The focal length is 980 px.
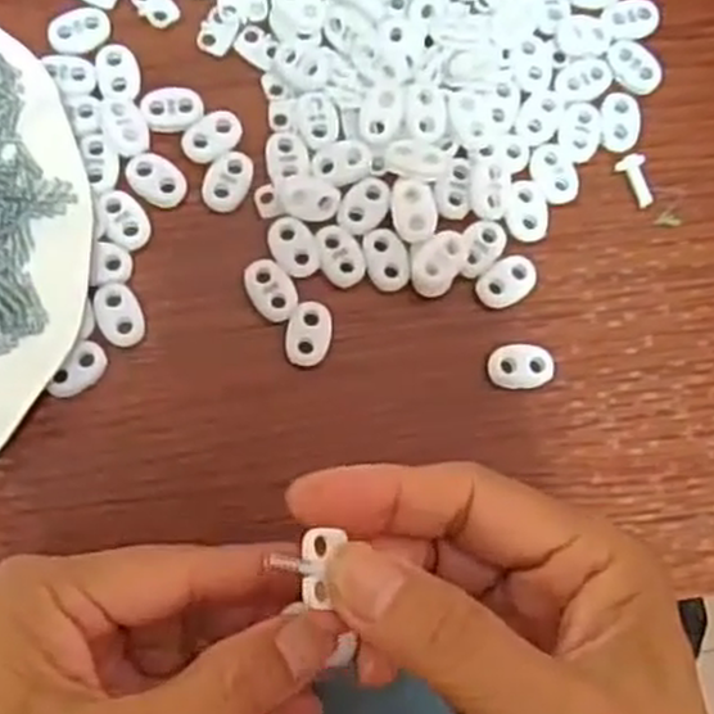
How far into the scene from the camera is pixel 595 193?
0.367 metres

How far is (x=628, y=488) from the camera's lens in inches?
13.67

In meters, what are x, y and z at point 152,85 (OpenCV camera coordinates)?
(-0.074, -0.098, 0.353)

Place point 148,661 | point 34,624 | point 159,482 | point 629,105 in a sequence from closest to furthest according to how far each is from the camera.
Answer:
point 34,624 < point 148,661 < point 159,482 < point 629,105

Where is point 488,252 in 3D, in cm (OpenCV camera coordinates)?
(4.7, -3.7, 35.3)

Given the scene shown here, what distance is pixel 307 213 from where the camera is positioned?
0.345 m

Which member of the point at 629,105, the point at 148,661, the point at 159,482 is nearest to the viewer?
the point at 148,661

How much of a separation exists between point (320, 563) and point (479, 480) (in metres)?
0.047

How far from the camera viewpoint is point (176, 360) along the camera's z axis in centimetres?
33.5

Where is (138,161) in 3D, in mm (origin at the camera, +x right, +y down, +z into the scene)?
(-77, -69, 344)

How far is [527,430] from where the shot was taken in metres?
0.346

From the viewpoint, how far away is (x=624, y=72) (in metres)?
0.376

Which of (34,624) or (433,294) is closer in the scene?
(34,624)

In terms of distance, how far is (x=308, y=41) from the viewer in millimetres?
362

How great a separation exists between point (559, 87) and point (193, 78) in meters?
0.135

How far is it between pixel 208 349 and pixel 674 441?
16.8cm

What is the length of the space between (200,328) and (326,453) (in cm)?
6.2

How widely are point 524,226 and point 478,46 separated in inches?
2.72

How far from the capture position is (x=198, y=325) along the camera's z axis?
0.338 metres

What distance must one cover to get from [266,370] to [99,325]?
0.059m

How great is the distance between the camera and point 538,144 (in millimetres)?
365

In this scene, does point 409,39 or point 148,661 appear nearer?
point 148,661
